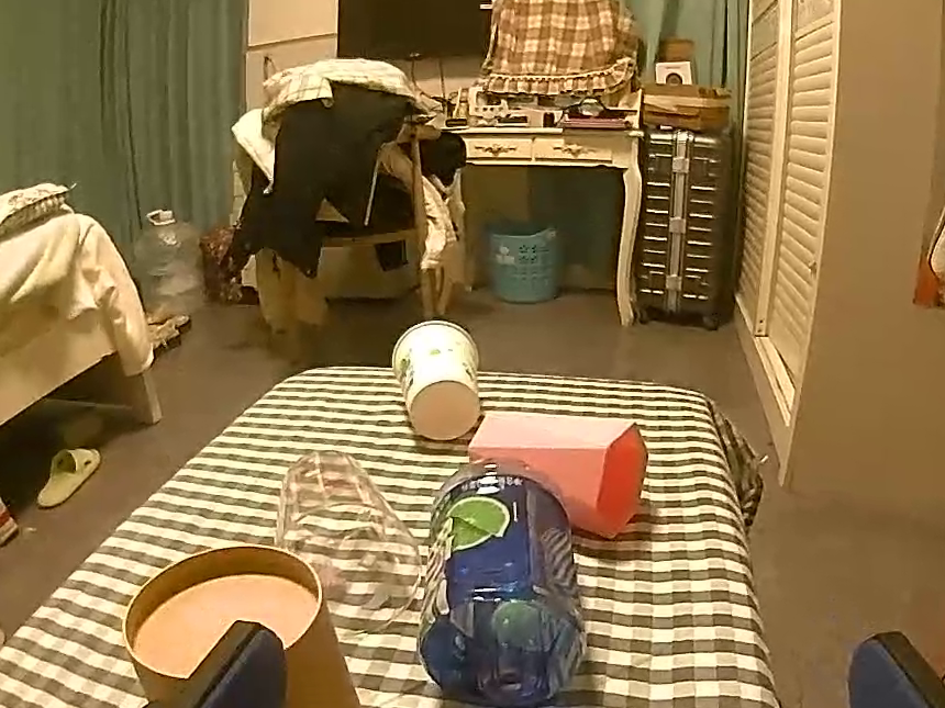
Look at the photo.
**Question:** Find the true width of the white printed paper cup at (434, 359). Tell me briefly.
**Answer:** About 5.8cm, judging by the image.

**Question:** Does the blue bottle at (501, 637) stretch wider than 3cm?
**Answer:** Yes

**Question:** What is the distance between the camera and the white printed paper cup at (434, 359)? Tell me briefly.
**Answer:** 49.2cm or so.

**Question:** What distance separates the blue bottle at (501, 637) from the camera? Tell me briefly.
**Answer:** It's 25.1cm away.

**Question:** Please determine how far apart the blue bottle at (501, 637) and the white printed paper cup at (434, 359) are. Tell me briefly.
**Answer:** Somewhere around 28.5cm.

